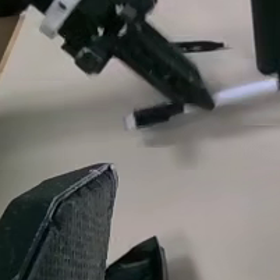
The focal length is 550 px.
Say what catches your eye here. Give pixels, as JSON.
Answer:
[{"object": "slim dark marker", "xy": [194, 46]}]

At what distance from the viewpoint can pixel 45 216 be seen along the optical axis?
0.242ft

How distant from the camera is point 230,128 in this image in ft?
1.22

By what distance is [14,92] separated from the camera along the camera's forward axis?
483 millimetres

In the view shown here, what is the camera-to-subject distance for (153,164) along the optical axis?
343 millimetres

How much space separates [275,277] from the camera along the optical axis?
0.24 metres

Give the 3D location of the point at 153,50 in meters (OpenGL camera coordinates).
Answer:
(0.009, 0.056, -0.346)

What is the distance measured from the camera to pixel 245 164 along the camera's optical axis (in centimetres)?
32.9

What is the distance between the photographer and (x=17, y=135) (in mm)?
408

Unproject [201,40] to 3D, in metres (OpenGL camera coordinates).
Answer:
(0.059, 0.096, -0.527)

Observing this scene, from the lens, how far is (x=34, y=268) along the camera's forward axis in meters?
0.07
